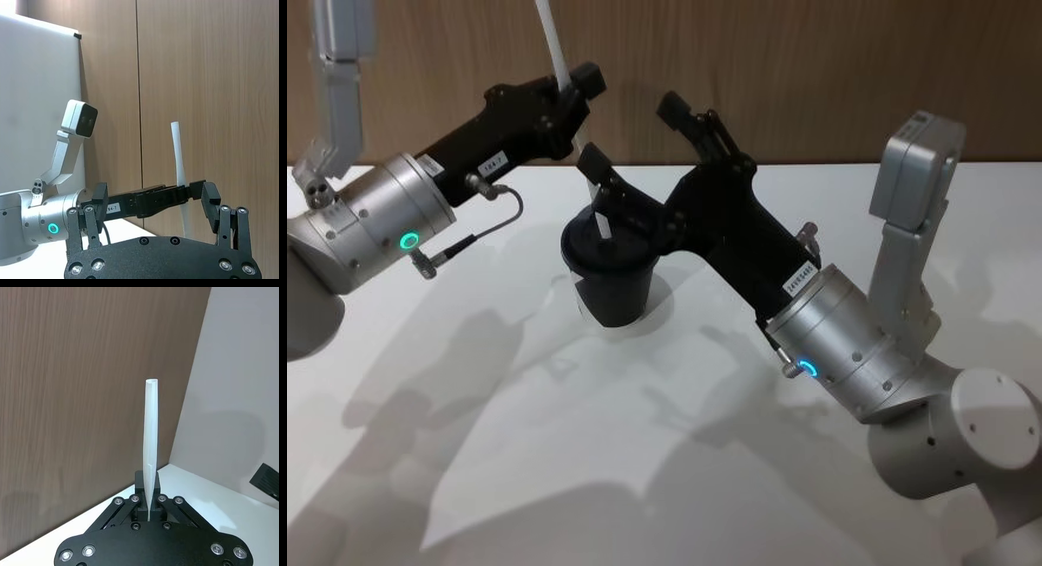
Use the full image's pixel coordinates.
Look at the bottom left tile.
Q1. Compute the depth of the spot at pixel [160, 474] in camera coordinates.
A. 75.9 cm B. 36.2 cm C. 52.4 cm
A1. A. 75.9 cm

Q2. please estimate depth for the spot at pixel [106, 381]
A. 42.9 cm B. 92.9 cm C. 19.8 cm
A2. A. 42.9 cm

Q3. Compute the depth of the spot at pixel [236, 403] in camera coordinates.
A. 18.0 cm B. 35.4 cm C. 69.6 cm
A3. C. 69.6 cm

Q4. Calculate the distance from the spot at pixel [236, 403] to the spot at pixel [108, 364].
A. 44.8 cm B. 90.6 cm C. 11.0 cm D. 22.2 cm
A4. A. 44.8 cm

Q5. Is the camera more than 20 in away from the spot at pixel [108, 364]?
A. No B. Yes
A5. A. No

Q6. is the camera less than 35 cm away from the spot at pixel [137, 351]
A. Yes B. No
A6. B. No

